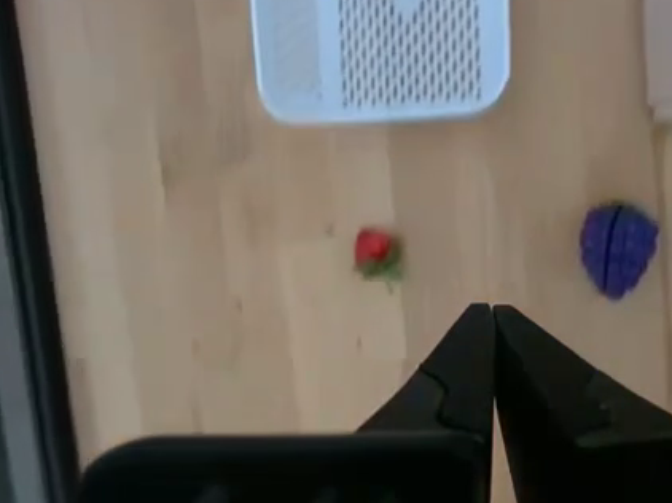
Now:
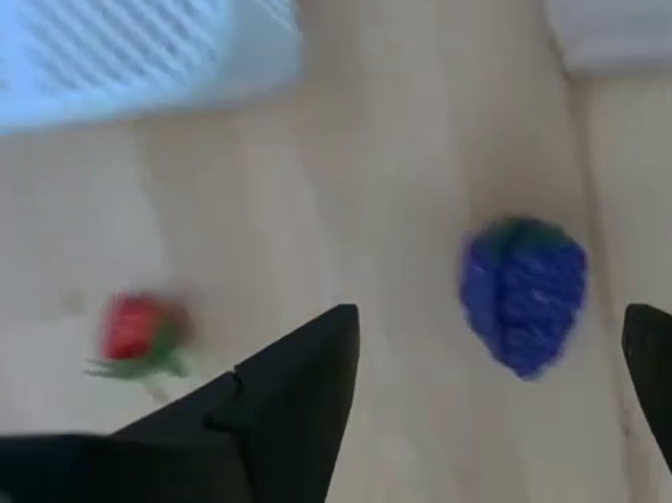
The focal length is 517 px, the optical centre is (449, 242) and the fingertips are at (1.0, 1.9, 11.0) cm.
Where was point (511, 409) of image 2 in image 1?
[598, 324]
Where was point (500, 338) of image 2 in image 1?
[604, 268]
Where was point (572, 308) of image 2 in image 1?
[648, 257]
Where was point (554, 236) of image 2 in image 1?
[640, 216]
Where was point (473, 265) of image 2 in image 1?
[591, 223]
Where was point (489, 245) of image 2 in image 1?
[603, 214]
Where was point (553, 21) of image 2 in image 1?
[650, 93]
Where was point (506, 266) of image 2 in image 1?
[615, 223]
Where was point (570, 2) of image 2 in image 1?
[661, 84]
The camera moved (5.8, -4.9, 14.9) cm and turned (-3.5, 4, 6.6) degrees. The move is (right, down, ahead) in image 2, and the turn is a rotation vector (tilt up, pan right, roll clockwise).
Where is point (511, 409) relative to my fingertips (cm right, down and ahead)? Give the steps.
Match in image 1: (598, 324)
Lens distortion: small
With the camera's turn undone = (598, 324) rotated by (3.5, -4, -6.6) degrees = (565, 276)
Parallax in y = 276 - 409 = -133 px
Pixels from centre = 276 - 242 = 34 px
Depth = (focal length × move down - pixels from centre × move ahead) / parallax = (517 × (-4.9) - 34 × 14.9) / (-133) = (-2533.3 - 506.6) / (-133) = -3039.9 / (-133) = 22.9 cm
Right of the camera = (x - centre x) × depth / focal length = (511 - 449) × 22.9 / 517 = 2.7 cm
Down from the camera = (y - centre y) × depth / focal length = (409 - 242) × 22.9 / 517 = 7.4 cm
Offset = (right, down, depth) - fingertips = (2.7, 7.4, 22.9) - (1.0, 1.9, 11.0) = (1.7, 5.5, 11.9) cm
Between the fingers? no
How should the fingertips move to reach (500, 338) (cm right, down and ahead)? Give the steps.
Match in image 1: (604, 268)
Lens distortion: small
With the camera's turn undone = (604, 268) rotated by (3.5, -4, -6.6) degrees = (566, 221)
Parallax in y = 221 - 338 = -117 px
Pixels from centre = 221 - 242 = -21 px
Depth = (focal length × move down - pixels from centre × move ahead) / parallax = (517 × (-4.9) - (-21) × 14.9) / (-117) = (-2533.3 - (-312.9)) / (-117) = -2220.4 / (-117) = 19.0 cm
Right of the camera = (x - centre x) × depth / focal length = (500 - 449) × 19.0 / 517 = 1.9 cm
Down from the camera = (y - centre y) × depth / focal length = (338 - 242) × 19.0 / 517 = 3.5 cm
Offset = (right, down, depth) - fingertips = (1.9, 3.5, 19.0) - (1.0, 1.9, 11.0) = (0.9, 1.6, 8.0) cm
Between the fingers? no
